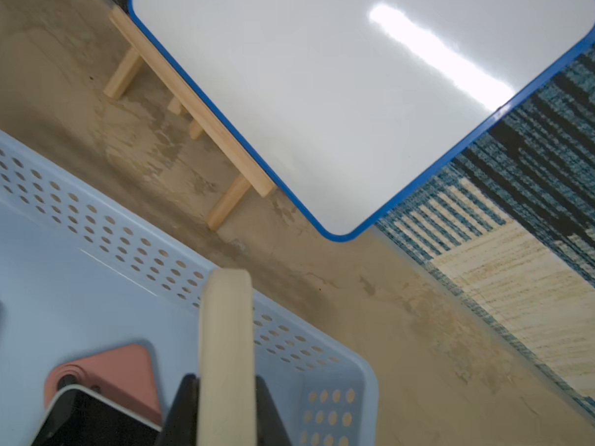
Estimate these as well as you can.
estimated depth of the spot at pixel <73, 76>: 32.1 cm
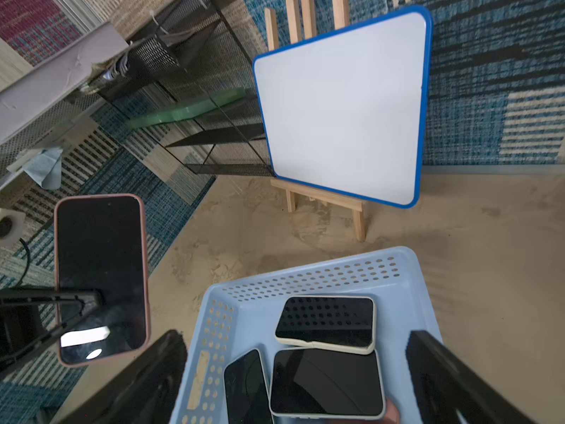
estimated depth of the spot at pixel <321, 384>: 31.5 cm
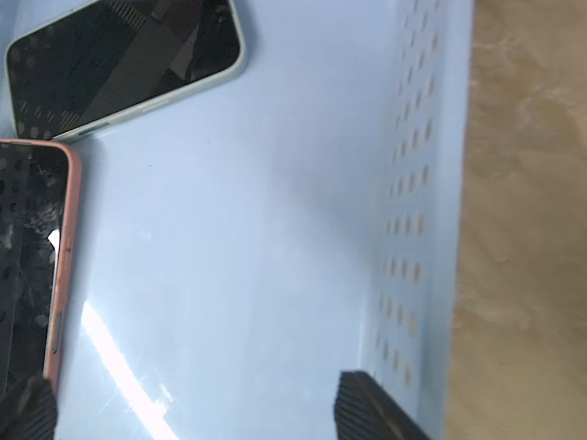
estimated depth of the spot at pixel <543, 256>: 21.6 cm
